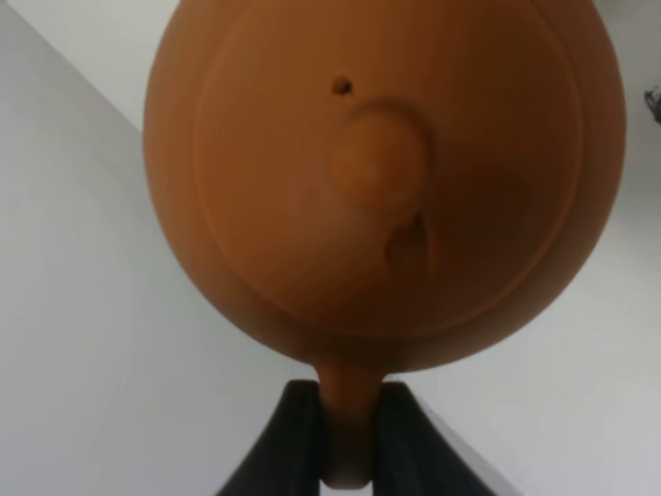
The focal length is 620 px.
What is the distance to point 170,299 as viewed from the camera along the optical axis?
406mm

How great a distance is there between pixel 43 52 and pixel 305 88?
406 mm

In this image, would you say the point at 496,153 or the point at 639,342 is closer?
the point at 496,153

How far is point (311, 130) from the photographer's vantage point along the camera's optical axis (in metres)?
0.090

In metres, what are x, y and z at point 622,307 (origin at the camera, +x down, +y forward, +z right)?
(0.020, 0.229, 0.104)

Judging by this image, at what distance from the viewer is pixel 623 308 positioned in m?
0.229

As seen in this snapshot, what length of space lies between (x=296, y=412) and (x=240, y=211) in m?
0.035

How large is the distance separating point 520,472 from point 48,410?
0.281 metres

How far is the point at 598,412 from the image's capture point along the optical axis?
28.4cm

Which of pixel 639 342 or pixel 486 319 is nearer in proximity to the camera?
pixel 486 319

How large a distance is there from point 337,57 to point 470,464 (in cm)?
38.1

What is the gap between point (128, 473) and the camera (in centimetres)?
37.5

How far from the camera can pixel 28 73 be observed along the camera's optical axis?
1.381ft

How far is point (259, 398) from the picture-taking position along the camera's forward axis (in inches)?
16.26

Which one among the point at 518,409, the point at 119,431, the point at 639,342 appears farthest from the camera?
the point at 119,431

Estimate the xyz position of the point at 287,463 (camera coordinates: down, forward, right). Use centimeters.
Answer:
(3.0, 8.9, -0.7)

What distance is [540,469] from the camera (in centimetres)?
35.9

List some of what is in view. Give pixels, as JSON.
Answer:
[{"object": "brown teapot", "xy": [382, 176]}]
